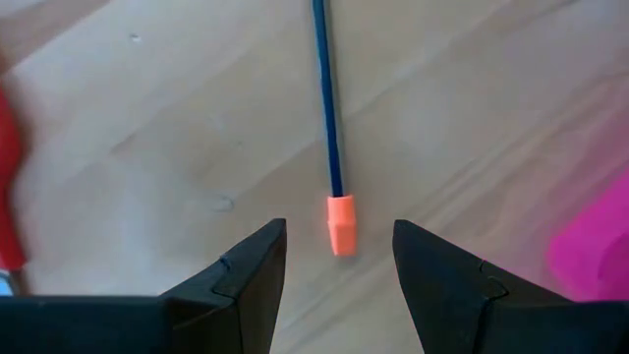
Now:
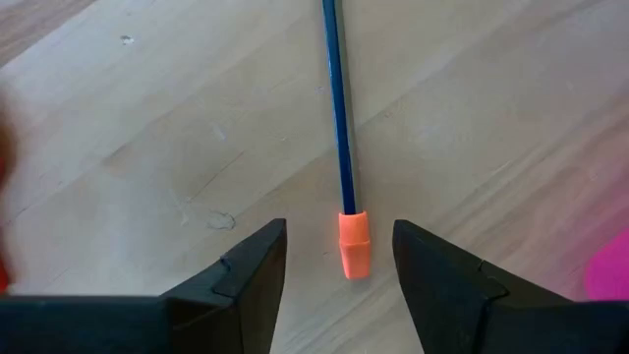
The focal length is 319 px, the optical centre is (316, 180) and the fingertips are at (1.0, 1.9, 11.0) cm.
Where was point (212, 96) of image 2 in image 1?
[212, 91]
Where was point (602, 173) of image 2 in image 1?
[567, 159]
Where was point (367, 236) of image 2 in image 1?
[354, 217]
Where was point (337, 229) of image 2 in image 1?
[326, 210]
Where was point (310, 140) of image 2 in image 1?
[301, 129]
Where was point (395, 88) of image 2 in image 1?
[379, 84]
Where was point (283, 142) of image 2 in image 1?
[277, 132]
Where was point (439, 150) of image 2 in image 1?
[419, 141]
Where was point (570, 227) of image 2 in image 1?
[538, 210]
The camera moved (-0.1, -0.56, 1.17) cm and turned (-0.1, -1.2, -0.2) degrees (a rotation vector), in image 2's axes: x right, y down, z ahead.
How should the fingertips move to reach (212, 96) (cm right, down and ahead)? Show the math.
In image 1: (212, 91)
Lens distortion: small
With the camera's turn undone = (212, 91) rotated by (0.1, 1.2, 0.2) degrees = (220, 91)
Disparity in x = 220 − 212 = 8 px, too small to triangulate
Depth by eye ≈ 11.3 cm
Right of the camera = (x − centre x) × depth ÷ focal length = (212 − 316) × 11.3 ÷ 319 = -3.7 cm
Down from the camera = (y − centre y) × depth ÷ focal length = (96 − 180) × 11.3 ÷ 319 = -3.0 cm
From the fingertips = (right, down, depth) − fingertips = (-3.7, -3.0, 11.3) − (1.0, 1.9, 11.0) = (-4.7, -4.9, 0.3) cm
Would closing now pinch that exact spot? no
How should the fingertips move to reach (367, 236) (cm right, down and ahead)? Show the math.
In image 1: (354, 217)
Lens distortion: small
With the camera's turn undone = (354, 217) rotated by (0.1, 1.2, 0.2) degrees = (361, 217)
Disparity in y = 217 − 236 = -19 px
Pixels from centre = 217 − 180 = 37 px
Depth = (focal length × move down − pixels from centre × move ahead) ÷ disparity = (319 × (-0.56) − 37 × 1.17) ÷ (-19) = (-178.64 − 43.29) ÷ (-19) = -221.93 ÷ (-19) = 11.7 cm
Right of the camera = (x − centre x) × depth ÷ focal length = (367 − 316) × 11.7 ÷ 319 = 1.9 cm
Down from the camera = (y − centre y) × depth ÷ focal length = (236 − 180) × 11.7 ÷ 319 = 2.1 cm
From the fingertips = (right, down, depth) − fingertips = (1.9, 2.1, 11.7) − (1.0, 1.9, 11.0) = (0.9, 0.2, 0.7) cm
Would closing now pinch that exact spot? maybe
